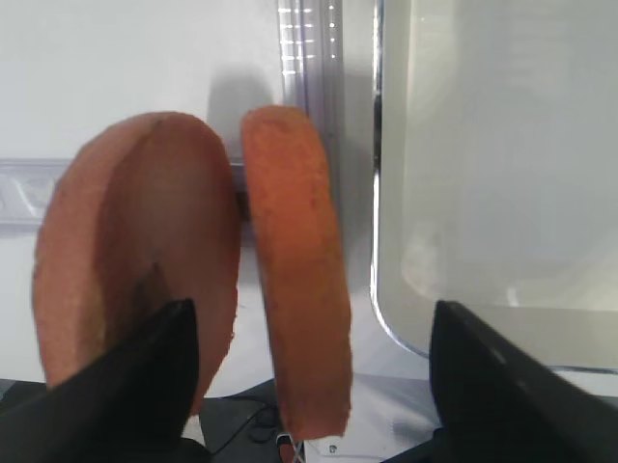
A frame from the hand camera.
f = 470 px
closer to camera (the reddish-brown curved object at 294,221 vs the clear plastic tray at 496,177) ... reddish-brown curved object
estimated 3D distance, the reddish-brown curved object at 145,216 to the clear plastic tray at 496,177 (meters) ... 0.123
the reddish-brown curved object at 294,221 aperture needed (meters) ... 0.017
